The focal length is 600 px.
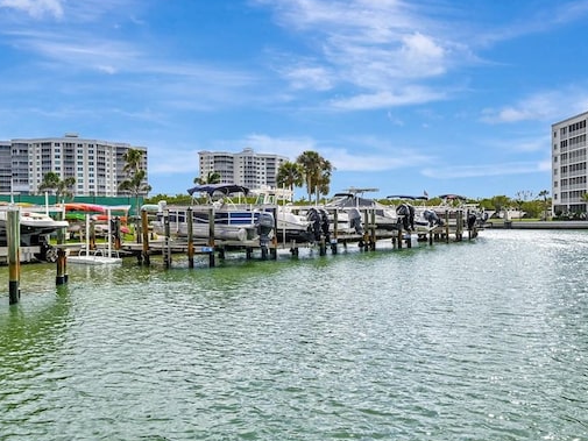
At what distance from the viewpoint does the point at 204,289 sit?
2590 centimetres

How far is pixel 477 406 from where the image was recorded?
1058 cm

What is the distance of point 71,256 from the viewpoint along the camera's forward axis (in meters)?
37.0

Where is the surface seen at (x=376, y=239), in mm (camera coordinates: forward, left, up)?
(53416, -7383, -1669)

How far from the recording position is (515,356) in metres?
13.8

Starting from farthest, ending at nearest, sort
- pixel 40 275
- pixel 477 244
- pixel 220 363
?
pixel 477 244 > pixel 40 275 > pixel 220 363

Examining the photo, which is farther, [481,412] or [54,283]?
[54,283]

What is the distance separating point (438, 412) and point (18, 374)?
884cm

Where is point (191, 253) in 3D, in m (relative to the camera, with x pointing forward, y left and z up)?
(34.28, 5.79, -1.85)

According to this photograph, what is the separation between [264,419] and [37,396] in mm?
4557

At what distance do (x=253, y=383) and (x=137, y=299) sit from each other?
11.8m

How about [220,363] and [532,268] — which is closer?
[220,363]

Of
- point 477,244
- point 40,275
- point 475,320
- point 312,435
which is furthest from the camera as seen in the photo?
point 477,244

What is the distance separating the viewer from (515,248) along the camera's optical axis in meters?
51.2

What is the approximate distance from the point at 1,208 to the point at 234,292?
15.6 m

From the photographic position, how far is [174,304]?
2187cm

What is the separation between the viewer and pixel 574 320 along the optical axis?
59.4 ft

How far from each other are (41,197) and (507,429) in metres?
77.1

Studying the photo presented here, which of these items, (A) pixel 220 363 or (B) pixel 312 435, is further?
(A) pixel 220 363

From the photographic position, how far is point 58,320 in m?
18.8

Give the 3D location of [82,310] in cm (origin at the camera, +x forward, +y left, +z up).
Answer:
(2065, 717, -304)

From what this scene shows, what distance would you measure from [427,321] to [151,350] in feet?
27.0

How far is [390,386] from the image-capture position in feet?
38.8
